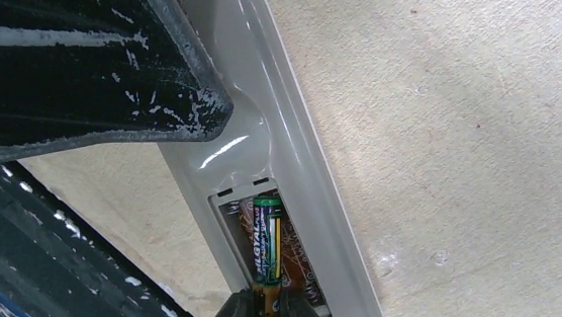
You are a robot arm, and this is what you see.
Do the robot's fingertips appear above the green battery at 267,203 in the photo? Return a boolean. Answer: False
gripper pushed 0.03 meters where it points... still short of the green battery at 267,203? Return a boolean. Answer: False
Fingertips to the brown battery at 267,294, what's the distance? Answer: 0.004 meters
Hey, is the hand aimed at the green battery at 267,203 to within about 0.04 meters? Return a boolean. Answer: True
